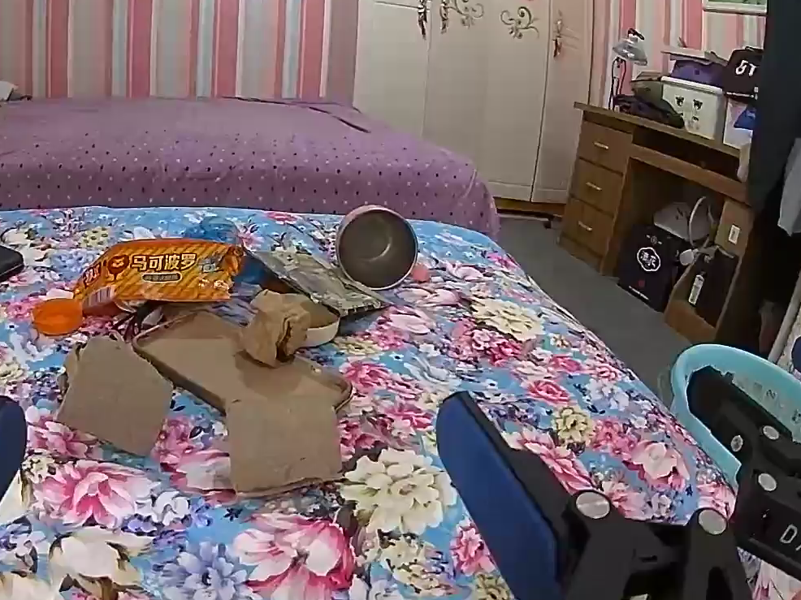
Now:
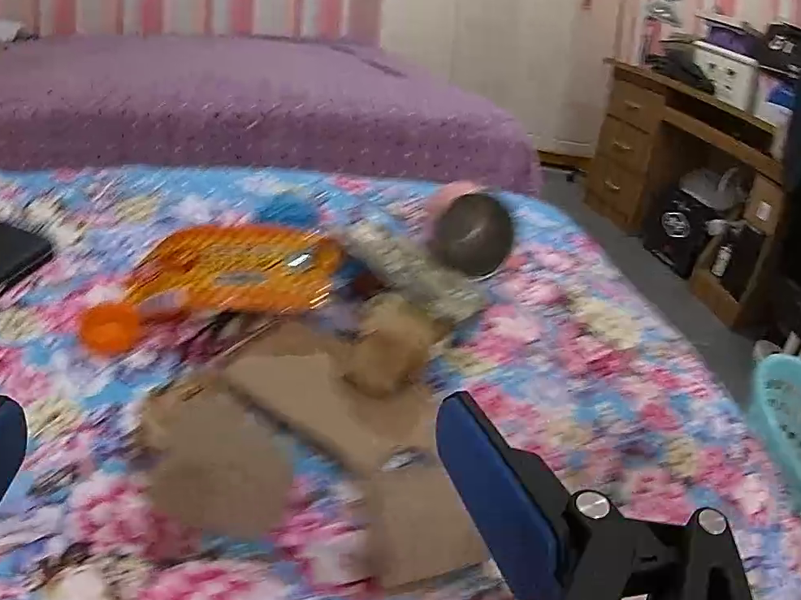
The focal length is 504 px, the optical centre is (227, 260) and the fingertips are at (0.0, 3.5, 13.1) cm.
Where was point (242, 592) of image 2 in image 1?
[119, 483]
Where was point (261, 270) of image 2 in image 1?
[177, 271]
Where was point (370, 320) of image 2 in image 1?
[255, 305]
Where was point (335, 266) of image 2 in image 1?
[240, 269]
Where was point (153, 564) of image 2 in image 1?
[54, 459]
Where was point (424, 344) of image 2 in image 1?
[298, 324]
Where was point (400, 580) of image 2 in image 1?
[247, 485]
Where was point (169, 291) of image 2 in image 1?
[103, 288]
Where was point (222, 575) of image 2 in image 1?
[105, 470]
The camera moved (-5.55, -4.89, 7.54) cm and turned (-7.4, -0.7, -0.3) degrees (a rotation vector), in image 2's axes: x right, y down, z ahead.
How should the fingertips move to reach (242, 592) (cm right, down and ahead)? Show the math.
Same point in image 1: (119, 483)
Lens distortion: too large to triangulate
Depth by eye ~ 16.3 cm
Right of the camera ~ 0.6 cm
Down from the camera ~ 12.8 cm
From the fingertips = (right, down, depth) - fingertips = (0.6, 12.8, 16.3) - (0.0, 3.5, 13.1) = (0.6, 9.3, 3.2) cm
Between the fingers? no
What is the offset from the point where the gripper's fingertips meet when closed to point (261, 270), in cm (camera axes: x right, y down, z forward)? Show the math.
Same point in image 1: (177, 271)
Lens distortion: small
Without the rotation = (177, 271) rotated by (7.4, 0.7, 0.3) degrees = (183, 205)
Parallax in x = 183 - 261 = -78 px
Pixels from centre = 183 - 227 = -44 px
Depth = (focal length * move right - pixels from centre * move ahead) / parallax = (504 * (-5.55) - (-44) * 7.54) / (-78) = (-2797.2 - (-331.76)) / (-78) = -2465.44 / (-78) = 31.6 cm
Right of the camera = (x - centre x) * depth / focal length = (261 - 227) * 31.6 / 504 = 2.1 cm
Down from the camera = (y - centre y) * depth / focal length = (270 - 260) * 31.6 / 504 = 0.6 cm
From the fingertips = (right, down, depth) - fingertips = (2.1, 0.6, 31.6) - (0.0, 3.5, 13.1) = (2.1, -2.9, 18.5) cm
Between the fingers? no
